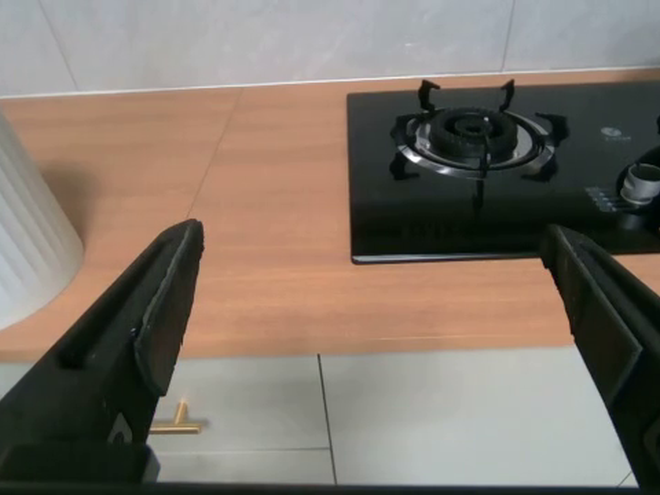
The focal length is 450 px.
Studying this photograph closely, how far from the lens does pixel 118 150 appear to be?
0.623 metres

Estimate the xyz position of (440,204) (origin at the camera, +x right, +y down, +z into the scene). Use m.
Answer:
(0.122, -0.047, 0.491)

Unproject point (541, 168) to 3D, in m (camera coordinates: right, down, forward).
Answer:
(0.253, -0.095, 0.532)

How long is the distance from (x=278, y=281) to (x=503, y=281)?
206 mm

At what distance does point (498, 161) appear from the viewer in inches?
21.48

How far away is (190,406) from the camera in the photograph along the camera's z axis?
48.3 centimetres

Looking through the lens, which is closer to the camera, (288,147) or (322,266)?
(322,266)

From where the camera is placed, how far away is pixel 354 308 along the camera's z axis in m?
0.392

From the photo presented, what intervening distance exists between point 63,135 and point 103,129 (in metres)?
0.057

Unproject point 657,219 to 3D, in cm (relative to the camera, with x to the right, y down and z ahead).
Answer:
(34.3, -2.9, 45.9)

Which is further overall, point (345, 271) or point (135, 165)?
point (135, 165)

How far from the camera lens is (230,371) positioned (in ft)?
1.415

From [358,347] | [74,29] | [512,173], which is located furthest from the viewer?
[74,29]

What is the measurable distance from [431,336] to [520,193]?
22.5cm

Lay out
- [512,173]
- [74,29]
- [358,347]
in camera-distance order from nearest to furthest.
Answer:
[358,347] < [512,173] < [74,29]

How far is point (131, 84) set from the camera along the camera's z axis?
0.821 meters

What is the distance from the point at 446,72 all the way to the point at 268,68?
31.9 centimetres

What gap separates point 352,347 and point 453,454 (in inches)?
10.45

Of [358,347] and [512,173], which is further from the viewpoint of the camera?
[512,173]

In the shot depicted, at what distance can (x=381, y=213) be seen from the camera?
483 mm

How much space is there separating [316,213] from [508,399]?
0.887 feet

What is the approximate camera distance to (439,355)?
1.288ft

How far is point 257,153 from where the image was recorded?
59.6 cm
